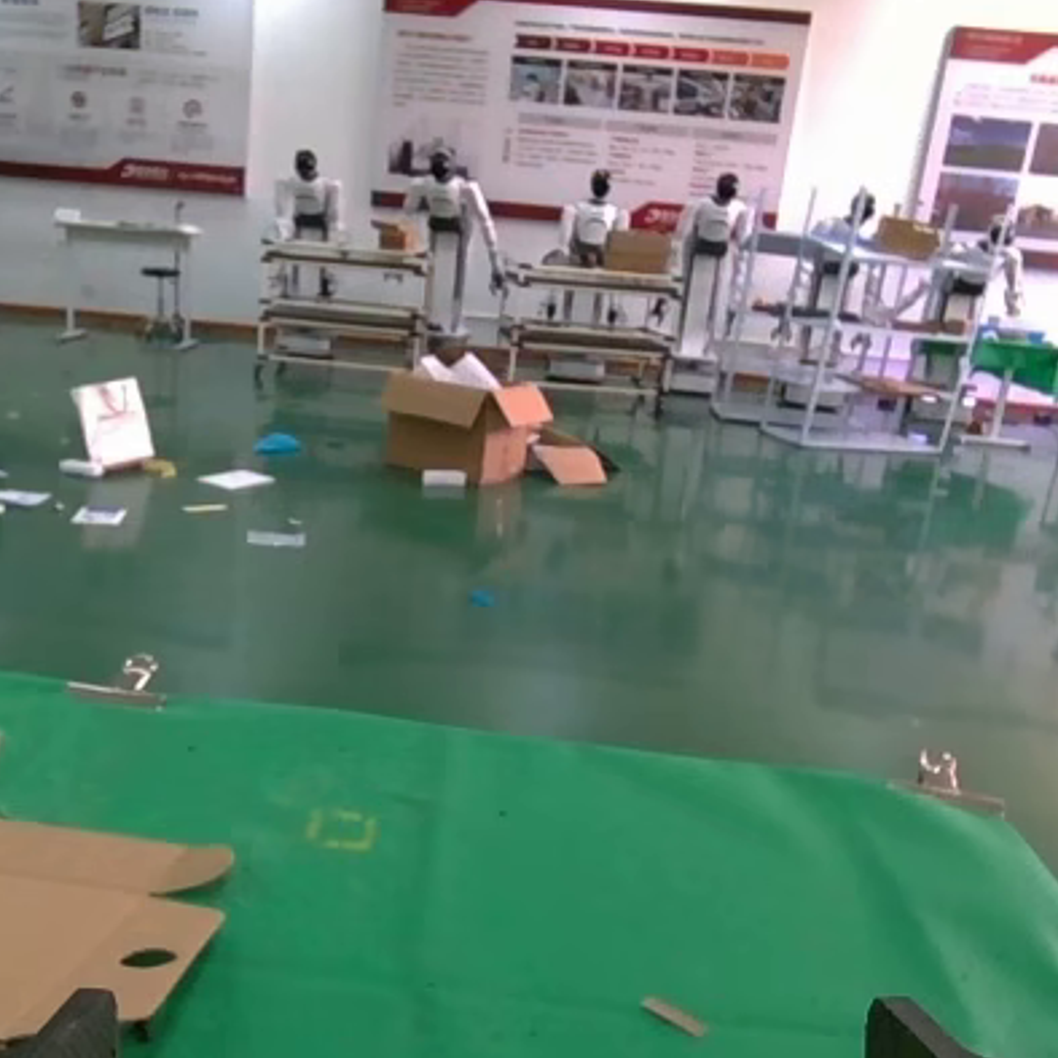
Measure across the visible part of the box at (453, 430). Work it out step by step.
Physical size ≈ 58.7 cm
Edges: (388, 424), (529, 437)
Size in the image = √((529 − 388)² + (437 − 424)²) = 142 px
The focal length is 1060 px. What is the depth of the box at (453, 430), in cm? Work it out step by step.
Distance = focal length × physical size ÷ size in the image = 1060 × 58.7 ÷ 142 = 438.2 cm
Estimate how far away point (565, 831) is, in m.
0.646
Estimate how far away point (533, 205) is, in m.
5.668
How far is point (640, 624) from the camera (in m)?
3.204
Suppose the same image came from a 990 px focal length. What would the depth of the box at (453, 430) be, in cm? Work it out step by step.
Distance = focal length × physical size ÷ size in the image = 990 × 58.7 ÷ 142 = 409.2 cm
